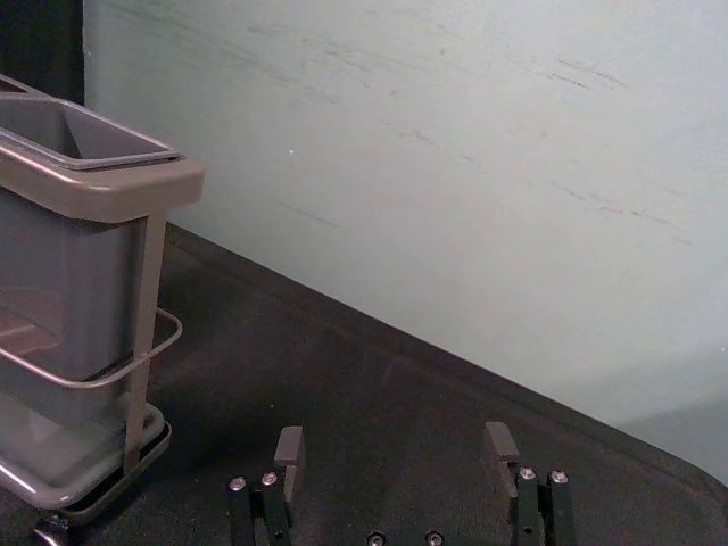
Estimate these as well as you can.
the depth at the surface at (655, 80) (mm)? Answer: about 554 millimetres
Is it the case that the surface at (291, 215) lies farther from the camera than the surface at (465, 192)? Write 1 for yes and 0 for no. Answer: 1
am i right that the surface at (594, 43) is further from camera than the surface at (120, 43)
Write 1 for yes and 0 for no. Answer: 0
distance from camera to the surface at (465, 353) (mm)? Answer: about 772 millimetres
